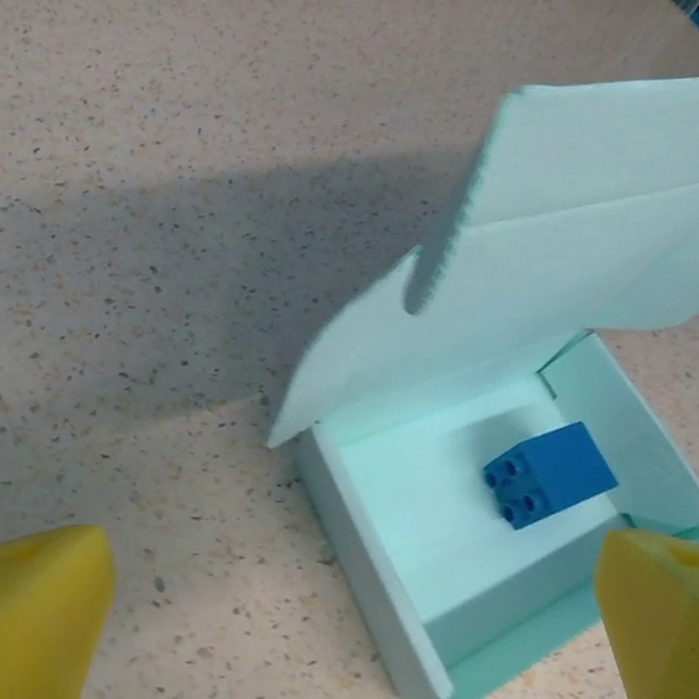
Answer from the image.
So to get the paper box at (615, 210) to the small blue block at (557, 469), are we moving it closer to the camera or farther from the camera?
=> Farther
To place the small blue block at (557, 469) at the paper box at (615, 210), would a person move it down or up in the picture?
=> Up
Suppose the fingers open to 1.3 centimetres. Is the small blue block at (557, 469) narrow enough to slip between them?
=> No
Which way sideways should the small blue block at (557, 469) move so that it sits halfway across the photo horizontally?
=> Left
